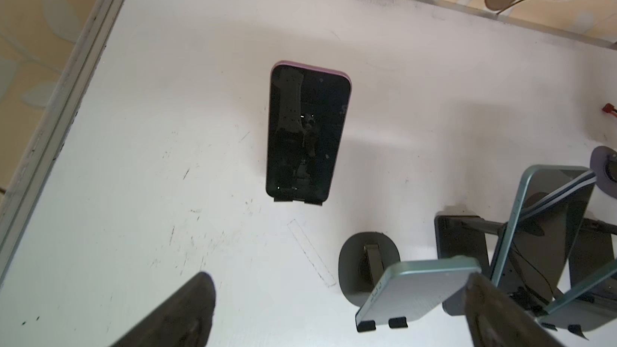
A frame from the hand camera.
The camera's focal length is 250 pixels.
> how far do my fingers have to go to hit the green phone at (416, 290), each way
Reply in plain English.
61 mm to the right, 96 mm down and 66 mm forward, gripper frame.
> Should you shift left or right to be lined up with the purple phone at (307, 130)? Answer in a sentence.
That's left.
> fingertips to the purple phone at (307, 130), forward component along the gripper's pointing direction only? Tell me briefly.
Approximately 162 mm.
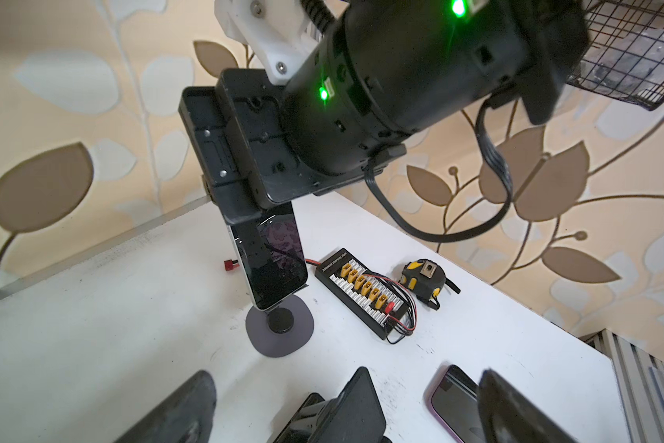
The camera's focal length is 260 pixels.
> how far do my fingers have to go to hit the black folding stand at (338, 428), each way
Reply in plain English.
5 mm to the left, 104 mm down and 44 mm forward, gripper frame.
> Should you shift left or right to be lined up with the grey phone stand at (286, 341)? Answer in a sentence.
That's left.
> fingertips to the grey phone stand at (286, 341), forward component along the gripper's pointing direction only? Tell me briefly.
Approximately 177 mm.
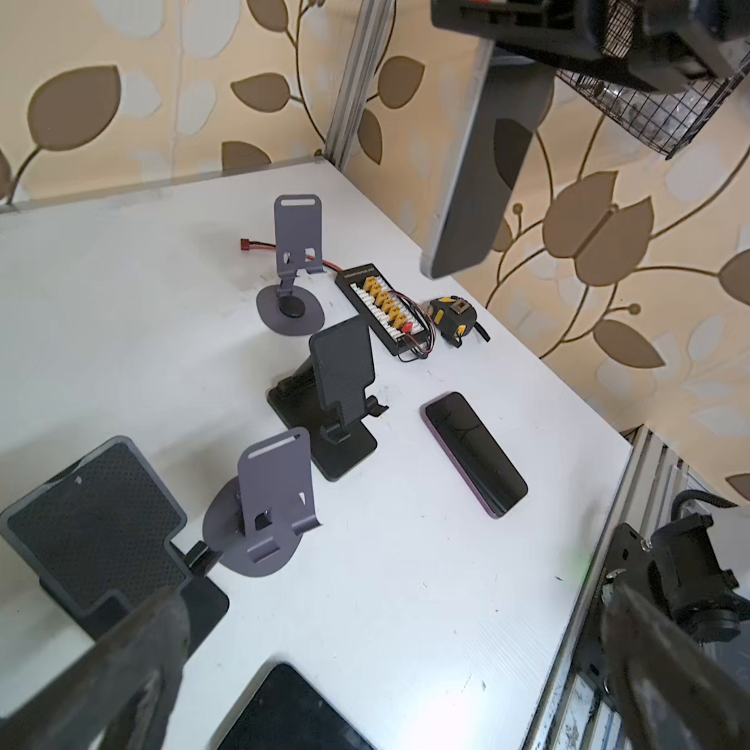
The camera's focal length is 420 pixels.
> how far do my fingers have to go to hit the phone at (487, 163), each way
Reply in plain English.
48 mm to the right, 82 mm up and 171 mm forward, gripper frame.
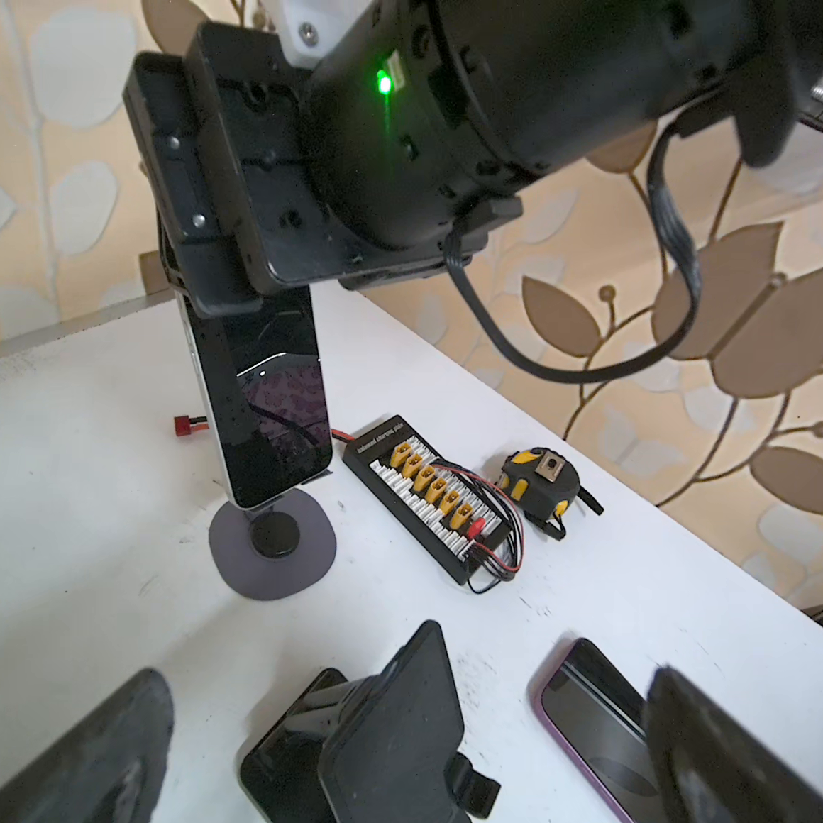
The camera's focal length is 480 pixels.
> how far do my fingers have to go to hit the black stand at (395, 736), each way
Reply in plain English.
5 mm to the left, 92 mm down and 50 mm forward, gripper frame.
